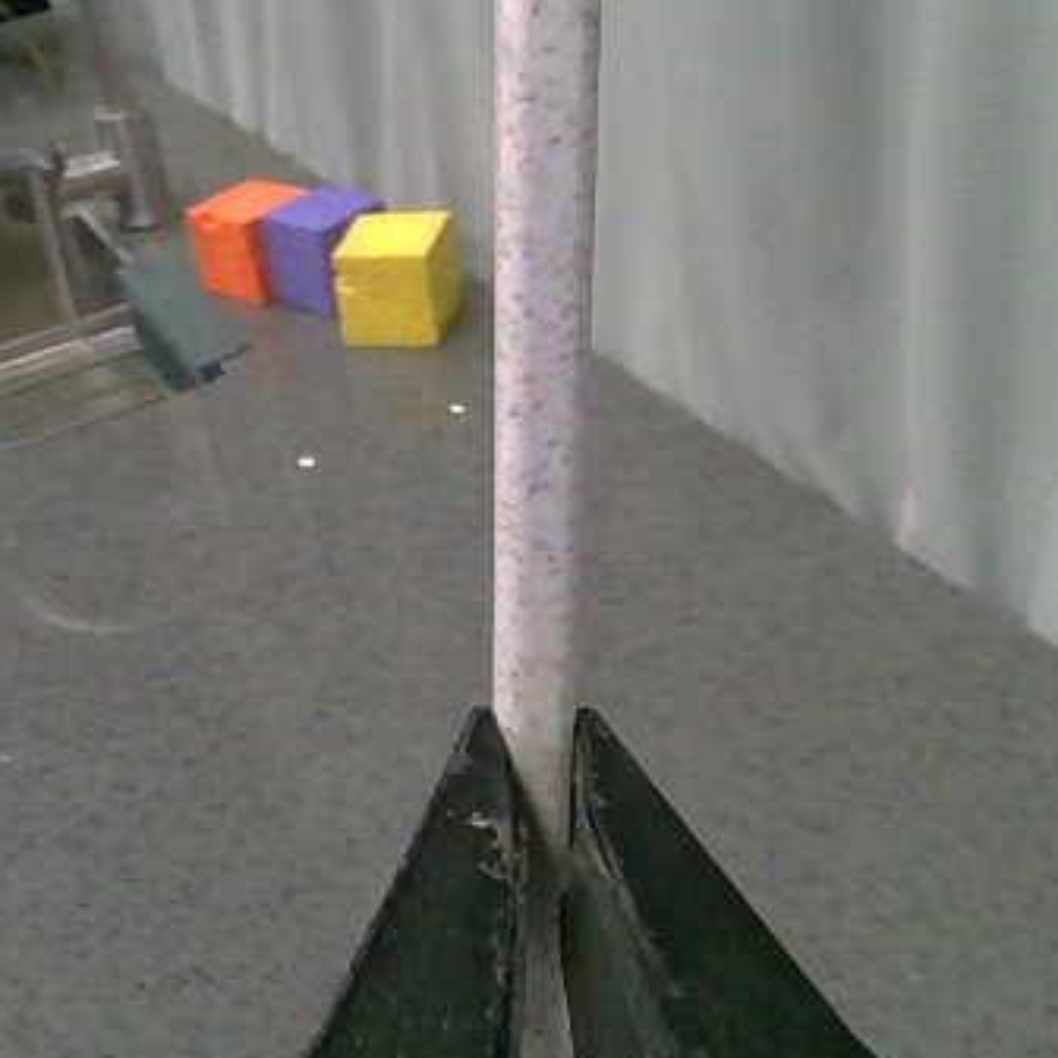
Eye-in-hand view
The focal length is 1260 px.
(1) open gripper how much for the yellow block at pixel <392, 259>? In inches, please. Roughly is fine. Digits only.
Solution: 3
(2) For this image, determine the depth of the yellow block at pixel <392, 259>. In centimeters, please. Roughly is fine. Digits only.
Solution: 75
